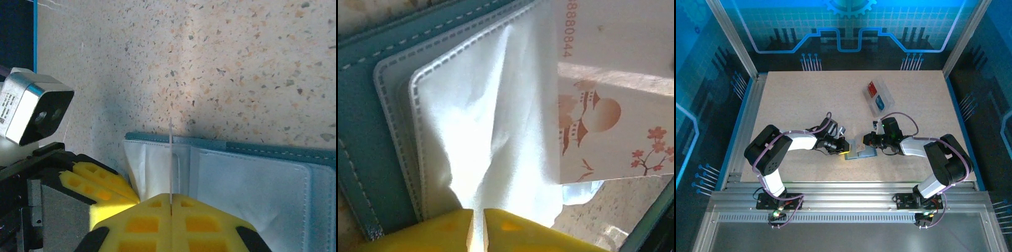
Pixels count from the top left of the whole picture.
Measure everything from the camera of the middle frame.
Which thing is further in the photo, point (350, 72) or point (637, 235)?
point (637, 235)

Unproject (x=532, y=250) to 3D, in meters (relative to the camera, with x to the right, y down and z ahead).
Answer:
(0.005, 0.026, 0.072)

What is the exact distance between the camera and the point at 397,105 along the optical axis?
0.217ft

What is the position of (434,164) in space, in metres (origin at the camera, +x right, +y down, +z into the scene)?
(-0.017, 0.009, 0.076)

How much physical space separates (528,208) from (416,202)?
0.146 feet

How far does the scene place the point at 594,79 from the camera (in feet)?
0.326

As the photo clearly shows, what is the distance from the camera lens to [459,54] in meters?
0.070

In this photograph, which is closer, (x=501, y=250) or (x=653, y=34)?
(x=501, y=250)

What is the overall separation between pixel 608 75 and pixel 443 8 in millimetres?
54

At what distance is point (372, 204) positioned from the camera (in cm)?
7.2

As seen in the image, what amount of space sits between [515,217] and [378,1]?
5.9 cm

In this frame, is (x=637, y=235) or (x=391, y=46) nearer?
(x=391, y=46)

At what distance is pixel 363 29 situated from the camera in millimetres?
60

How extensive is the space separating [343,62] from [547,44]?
0.054 m

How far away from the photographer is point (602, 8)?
8.7cm

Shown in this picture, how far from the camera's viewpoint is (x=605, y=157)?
117 millimetres

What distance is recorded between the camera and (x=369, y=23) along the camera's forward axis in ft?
0.199
